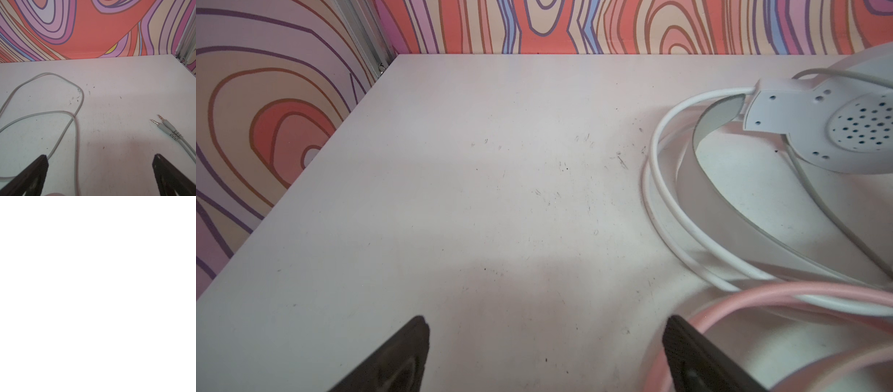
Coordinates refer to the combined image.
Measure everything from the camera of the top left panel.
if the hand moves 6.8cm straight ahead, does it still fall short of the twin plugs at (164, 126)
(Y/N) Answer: Y
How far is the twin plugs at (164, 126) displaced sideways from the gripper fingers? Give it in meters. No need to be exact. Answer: 0.11 to the right
